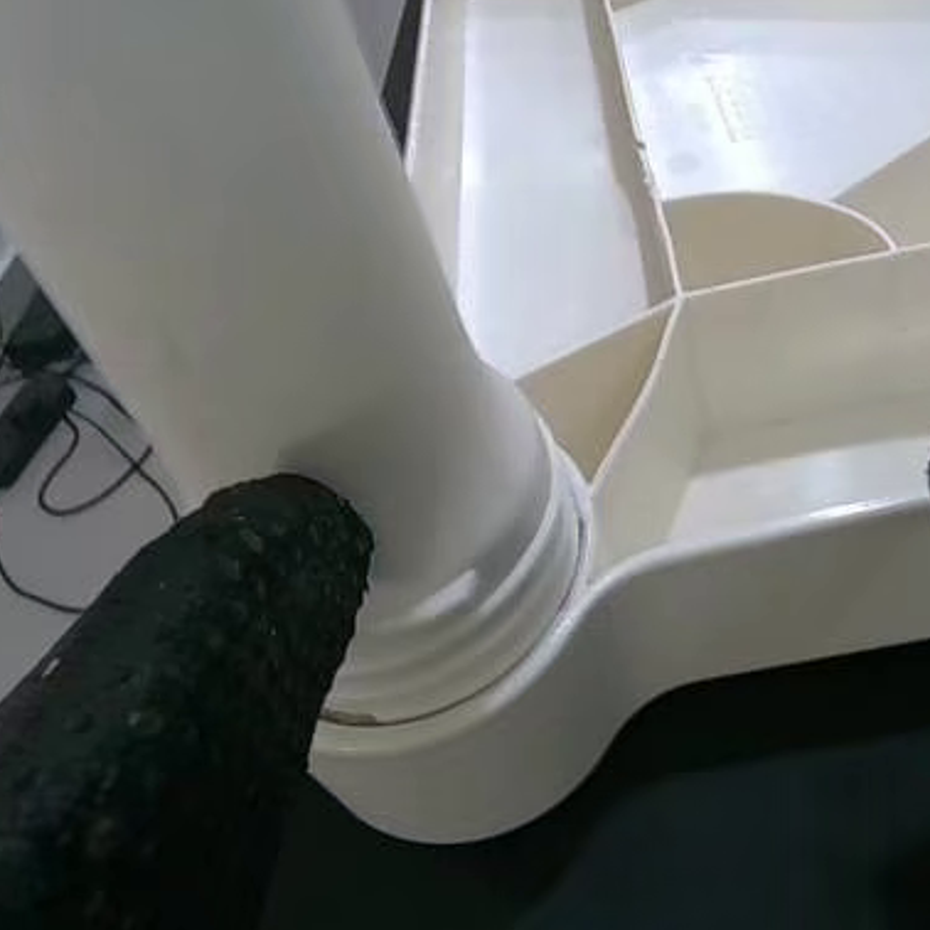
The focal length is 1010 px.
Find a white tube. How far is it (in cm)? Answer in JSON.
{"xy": [109, 1], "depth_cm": 7.2}
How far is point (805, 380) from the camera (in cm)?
17.2
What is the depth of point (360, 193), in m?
0.090
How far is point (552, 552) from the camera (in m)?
0.120
